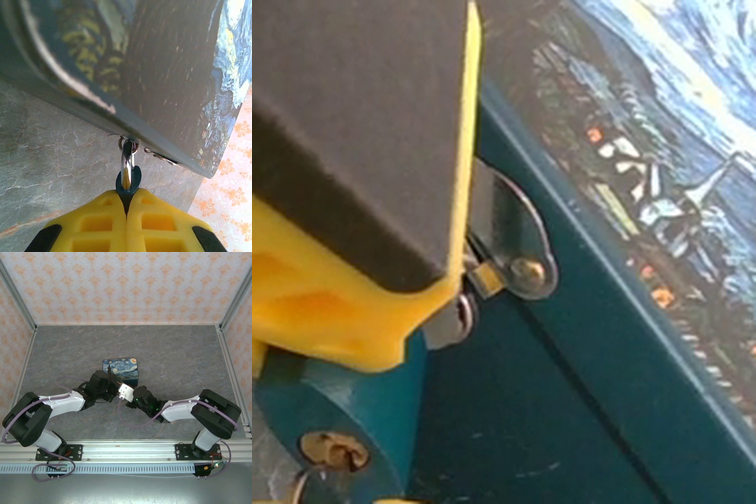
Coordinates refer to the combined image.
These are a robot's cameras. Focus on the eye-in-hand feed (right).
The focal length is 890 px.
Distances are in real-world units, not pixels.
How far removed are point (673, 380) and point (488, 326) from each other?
1.04 inches

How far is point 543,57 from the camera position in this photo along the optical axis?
5.29 inches

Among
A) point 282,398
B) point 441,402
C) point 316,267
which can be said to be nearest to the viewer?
point 316,267

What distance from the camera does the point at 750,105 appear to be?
0.542ft

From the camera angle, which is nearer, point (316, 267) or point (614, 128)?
point (316, 267)

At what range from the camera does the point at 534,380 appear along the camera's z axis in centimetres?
13.2

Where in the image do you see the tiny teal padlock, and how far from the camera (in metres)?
[334,410], 0.093 metres

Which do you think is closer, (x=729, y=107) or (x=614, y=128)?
(x=614, y=128)

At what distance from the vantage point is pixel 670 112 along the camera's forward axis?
14.9cm

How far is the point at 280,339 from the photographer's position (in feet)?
0.26

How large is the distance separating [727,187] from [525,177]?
0.141ft

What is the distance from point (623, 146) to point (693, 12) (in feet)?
0.16

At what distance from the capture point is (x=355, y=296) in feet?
0.23

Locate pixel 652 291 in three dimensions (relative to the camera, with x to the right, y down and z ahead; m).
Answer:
(0.019, 0.005, 0.122)

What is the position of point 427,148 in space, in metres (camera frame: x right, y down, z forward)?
(-0.006, -0.008, 0.067)

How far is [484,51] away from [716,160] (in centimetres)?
4.5

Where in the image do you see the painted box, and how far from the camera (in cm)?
(732,242), 14.0 cm

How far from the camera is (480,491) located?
0.487 feet

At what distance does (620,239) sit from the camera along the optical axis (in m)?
0.12
